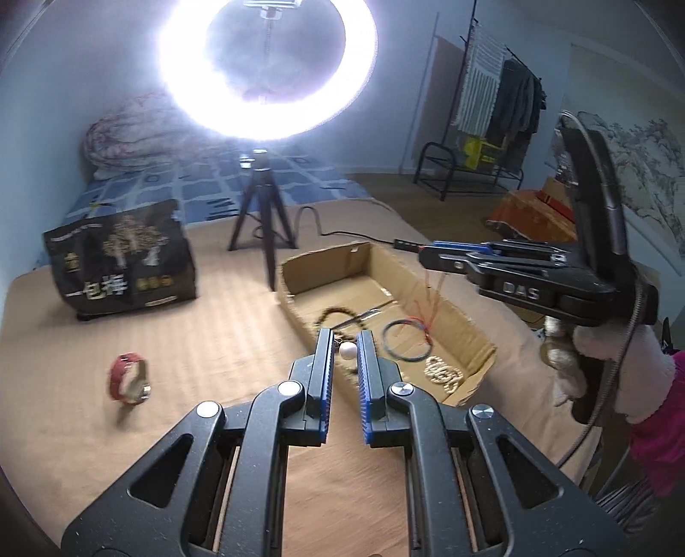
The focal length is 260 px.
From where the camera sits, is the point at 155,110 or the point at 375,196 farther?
the point at 375,196

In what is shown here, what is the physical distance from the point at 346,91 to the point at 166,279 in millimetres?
346

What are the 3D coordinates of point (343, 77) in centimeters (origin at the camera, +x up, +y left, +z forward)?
(25.1, 0.0, 27.7)

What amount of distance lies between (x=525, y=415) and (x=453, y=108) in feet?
6.363

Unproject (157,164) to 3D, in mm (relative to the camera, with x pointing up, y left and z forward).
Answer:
(418, 737, 792)

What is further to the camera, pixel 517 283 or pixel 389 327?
pixel 389 327

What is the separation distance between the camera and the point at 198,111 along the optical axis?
0.793 feet

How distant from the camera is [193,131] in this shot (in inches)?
32.02

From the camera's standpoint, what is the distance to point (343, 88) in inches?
11.28

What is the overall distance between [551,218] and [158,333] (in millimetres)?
1803

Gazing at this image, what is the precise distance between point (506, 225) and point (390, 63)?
1.405 metres

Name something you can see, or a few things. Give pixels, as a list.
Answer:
- pearl (348, 351)

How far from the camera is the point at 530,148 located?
7.720 feet

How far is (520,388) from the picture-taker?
295 millimetres

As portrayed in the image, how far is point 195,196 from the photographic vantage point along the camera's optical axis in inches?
24.61

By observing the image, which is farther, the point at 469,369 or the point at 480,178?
the point at 480,178

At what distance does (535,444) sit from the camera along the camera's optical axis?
0.727ft

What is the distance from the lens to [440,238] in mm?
1338
